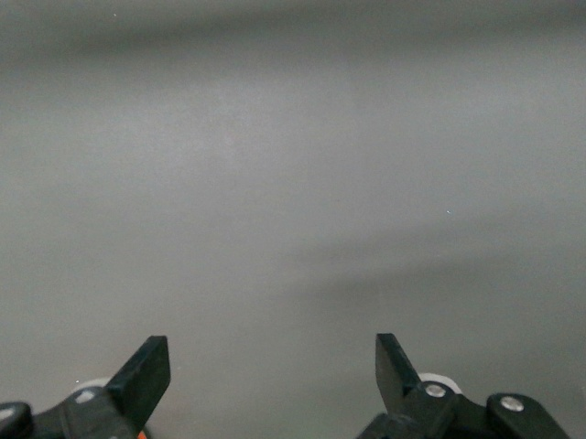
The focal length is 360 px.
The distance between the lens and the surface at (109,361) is 63 centimetres.
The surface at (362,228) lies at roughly 61 centimetres from the camera.
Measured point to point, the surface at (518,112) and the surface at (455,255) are 26 centimetres apart.
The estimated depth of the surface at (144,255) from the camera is 60 centimetres.
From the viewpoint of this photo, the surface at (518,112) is 58 centimetres away.
